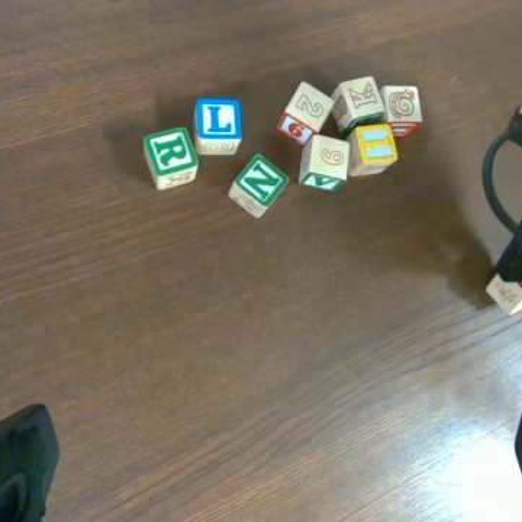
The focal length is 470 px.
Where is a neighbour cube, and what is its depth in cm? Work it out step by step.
Position in the image: (261, 181)
Endpoints: (243, 206), (273, 165)
Apparent size = sqrt((273 - 243)**2 + (206 - 165)**2) = 51 px
Real size ~ 3.7 cm
Depth = focal length * real size / apparent size = 470 * 3.7 / 51 = 34.1 cm
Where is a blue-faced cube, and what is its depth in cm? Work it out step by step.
Position in the image: (219, 118)
Endpoints: (218, 99), (218, 154)
Apparent size = 154 - 99 = 55 px
Real size ~ 3.9 cm
Depth = focal length * real size / apparent size = 470 * 3.9 / 55 = 33.3 cm
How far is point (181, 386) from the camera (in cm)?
32.7
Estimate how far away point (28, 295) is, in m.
0.312
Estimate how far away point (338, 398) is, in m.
0.354
